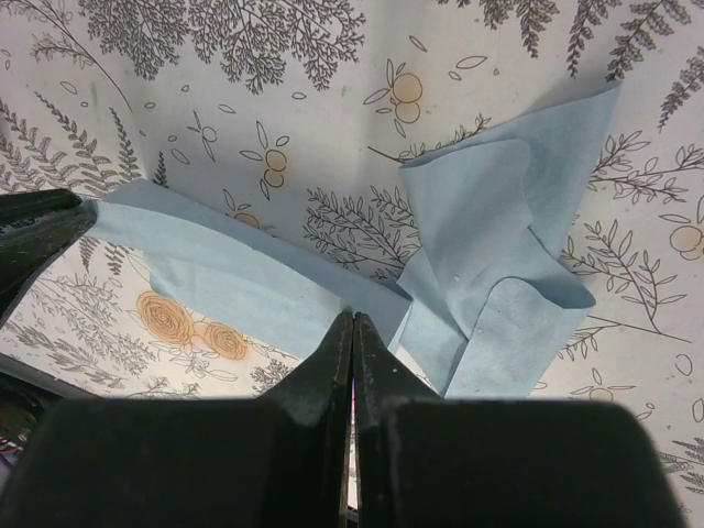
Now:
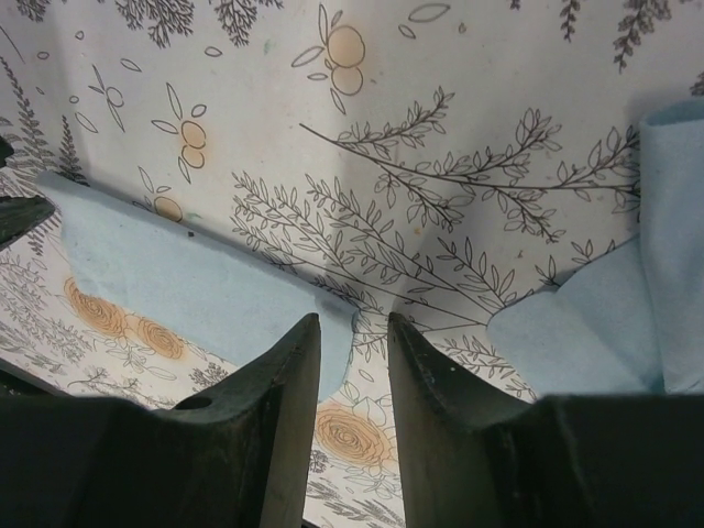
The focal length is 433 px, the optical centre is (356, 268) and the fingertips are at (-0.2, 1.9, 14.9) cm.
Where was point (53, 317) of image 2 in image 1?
[120, 332]
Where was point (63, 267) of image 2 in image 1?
[138, 284]
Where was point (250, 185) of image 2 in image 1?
[322, 198]
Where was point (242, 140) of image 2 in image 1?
[318, 162]
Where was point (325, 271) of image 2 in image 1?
[383, 264]
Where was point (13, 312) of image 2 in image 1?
[80, 332]
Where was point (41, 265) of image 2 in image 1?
[116, 284]
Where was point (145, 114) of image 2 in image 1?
[235, 147]
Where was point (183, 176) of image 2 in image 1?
[263, 195]
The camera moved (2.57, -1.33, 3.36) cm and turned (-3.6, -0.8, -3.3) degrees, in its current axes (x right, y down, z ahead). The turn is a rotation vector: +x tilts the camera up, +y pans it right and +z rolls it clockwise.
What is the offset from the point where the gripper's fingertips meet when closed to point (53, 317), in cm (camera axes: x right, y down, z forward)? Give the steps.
In image 1: (120, 332)
Lens distortion: small
Corrected for the turn = (120, 332) rotated by (3.6, 0.8, 3.3) degrees = (127, 291)
Disparity in x = 127 − 53 = 74 px
Pixels from centre = 127 − 356 = -229 px
Depth = (focal length × move right − pixels from centre × move ahead) / disparity = (433 × 2.57 − (-229) × 3.36) / 74 = (1112.81 − (-769.44)) / 74 = 1882.25 / 74 = 25.4 cm
Right of the camera ≈ -18.1 cm
Down from the camera ≈ 2.9 cm
From the fingertips = (right, down, depth) − fingertips = (-18.1, 2.9, 25.4) − (-0.2, 1.9, 14.9) = (-17.9, 1.0, 10.5) cm
Would closing now pinch that exact spot? no
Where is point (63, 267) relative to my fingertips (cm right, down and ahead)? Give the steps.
In image 1: (138, 284)
Lens distortion: small
Corrected for the turn = (138, 284) rotated by (3.6, 0.8, 3.3) degrees = (146, 244)
Disparity in x = 146 − 63 = 83 px
Pixels from centre = 146 − 356 = -210 px
Depth = (focal length × move right − pixels from centre × move ahead) / disparity = (433 × 2.57 − (-210) × 3.36) / 83 = (1112.81 − (-705.6)) / 83 = 1818.41 / 83 = 21.9 cm
Right of the camera ≈ -15.1 cm
Down from the camera ≈ 0.0 cm
From the fingertips = (right, down, depth) − fingertips = (-15.1, 0.0, 21.9) − (-0.2, 1.9, 14.9) = (-14.9, -1.9, 7.0) cm
Would closing now pinch that exact spot? no
